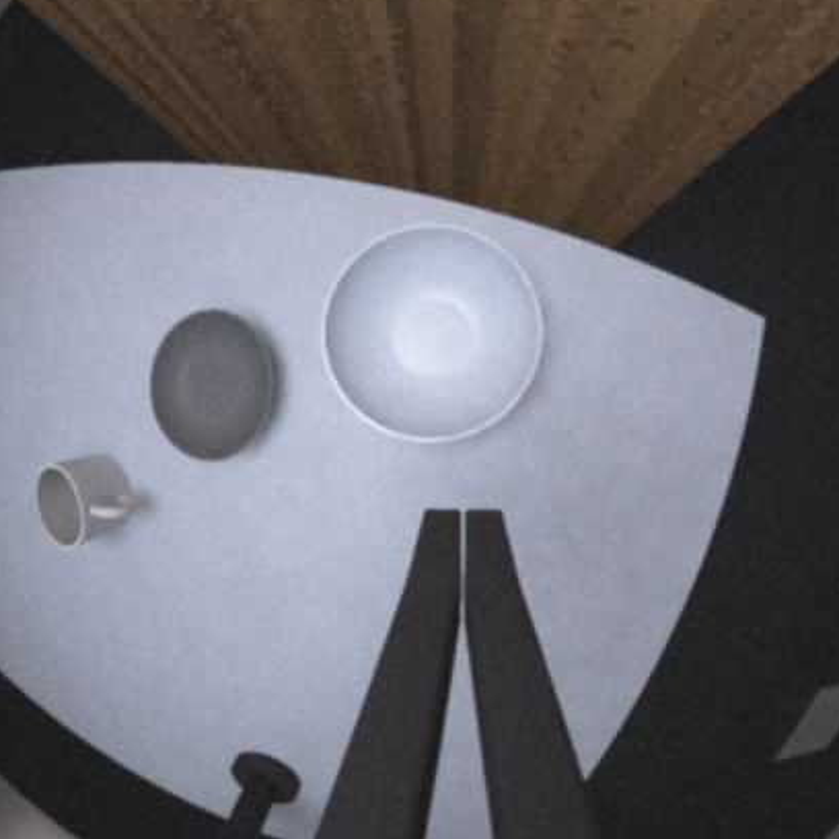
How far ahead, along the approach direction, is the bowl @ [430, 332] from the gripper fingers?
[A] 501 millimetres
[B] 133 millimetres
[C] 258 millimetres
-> C
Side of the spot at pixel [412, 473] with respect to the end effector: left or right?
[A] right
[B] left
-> B
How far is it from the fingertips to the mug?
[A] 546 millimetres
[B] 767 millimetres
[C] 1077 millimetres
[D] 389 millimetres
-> D
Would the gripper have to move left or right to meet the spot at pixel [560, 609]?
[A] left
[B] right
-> B
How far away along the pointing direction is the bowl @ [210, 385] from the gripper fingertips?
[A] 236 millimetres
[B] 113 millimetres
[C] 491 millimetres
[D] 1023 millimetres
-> A
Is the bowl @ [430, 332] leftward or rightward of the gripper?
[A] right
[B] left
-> B
